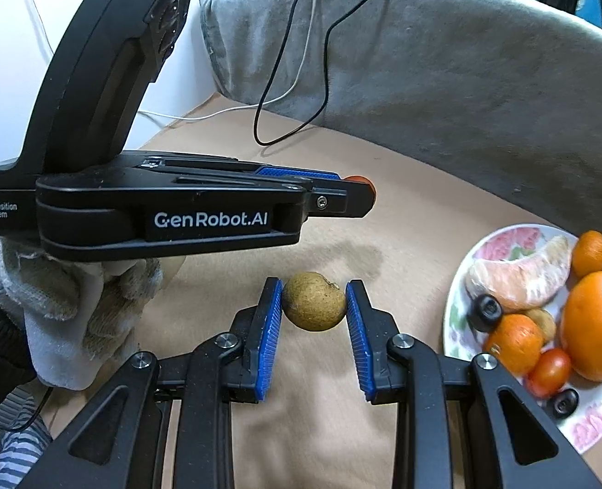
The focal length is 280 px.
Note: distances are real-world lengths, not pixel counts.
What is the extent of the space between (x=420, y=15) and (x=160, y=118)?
38.9 cm

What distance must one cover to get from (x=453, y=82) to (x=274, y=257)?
210mm

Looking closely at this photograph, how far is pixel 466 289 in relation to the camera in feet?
0.51

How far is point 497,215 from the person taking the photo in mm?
214

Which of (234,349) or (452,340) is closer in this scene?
(234,349)

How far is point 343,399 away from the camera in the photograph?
0.495 ft

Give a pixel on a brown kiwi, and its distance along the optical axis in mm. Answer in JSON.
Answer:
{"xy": [314, 308], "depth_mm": 108}

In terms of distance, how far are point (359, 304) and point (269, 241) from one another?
4.3cm

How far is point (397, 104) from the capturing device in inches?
9.47

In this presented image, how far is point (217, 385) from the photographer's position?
0.205ft

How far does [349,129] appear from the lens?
1.007ft

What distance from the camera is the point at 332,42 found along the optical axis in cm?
23.5

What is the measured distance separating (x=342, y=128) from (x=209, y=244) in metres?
0.29

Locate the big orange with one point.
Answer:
[601,325]

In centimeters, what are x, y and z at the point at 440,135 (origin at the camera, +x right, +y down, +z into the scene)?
(13.3, -10.1, 23.2)

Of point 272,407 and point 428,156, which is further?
point 428,156

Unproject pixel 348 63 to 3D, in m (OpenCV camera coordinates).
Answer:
(0.048, -0.183, 0.243)

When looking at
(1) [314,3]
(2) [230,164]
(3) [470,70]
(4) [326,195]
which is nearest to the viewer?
(4) [326,195]

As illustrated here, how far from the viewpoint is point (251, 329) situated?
87 millimetres
